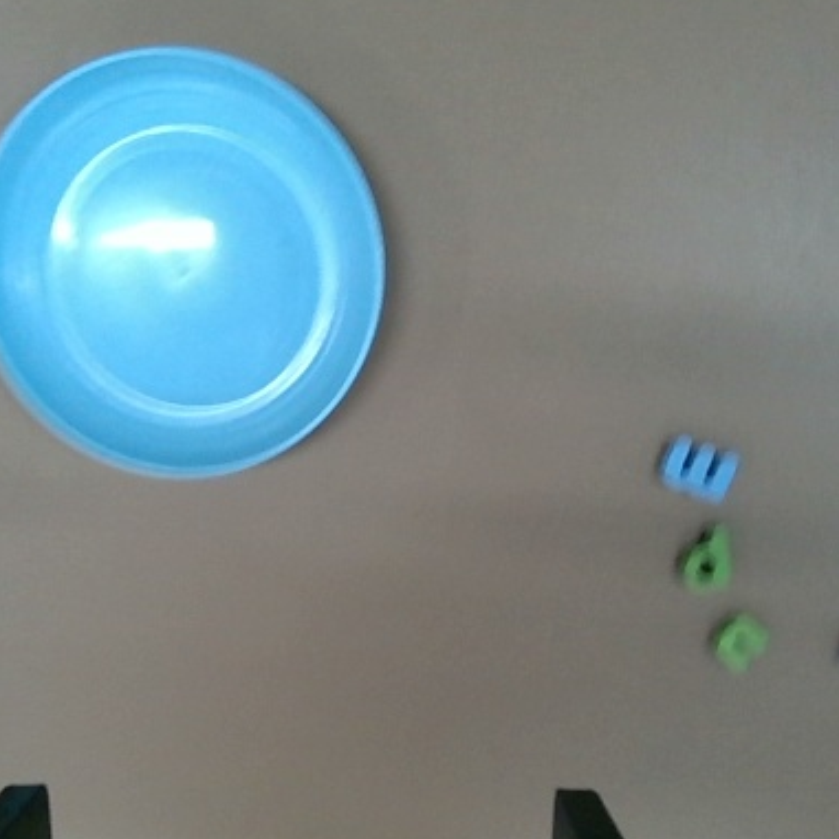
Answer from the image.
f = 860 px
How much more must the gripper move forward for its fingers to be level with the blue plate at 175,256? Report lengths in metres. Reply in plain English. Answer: About 0.277 meters along the axis.
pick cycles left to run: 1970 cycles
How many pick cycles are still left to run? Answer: There are 1970 pick cycles left to run.
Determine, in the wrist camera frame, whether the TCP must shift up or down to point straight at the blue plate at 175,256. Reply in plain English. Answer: Looks like up.
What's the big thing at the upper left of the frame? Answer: a blue plate
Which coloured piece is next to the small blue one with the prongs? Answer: a green piece with a hole
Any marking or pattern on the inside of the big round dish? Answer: It has a raised ring around its flat centre and no printed pattern.
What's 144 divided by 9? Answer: 16
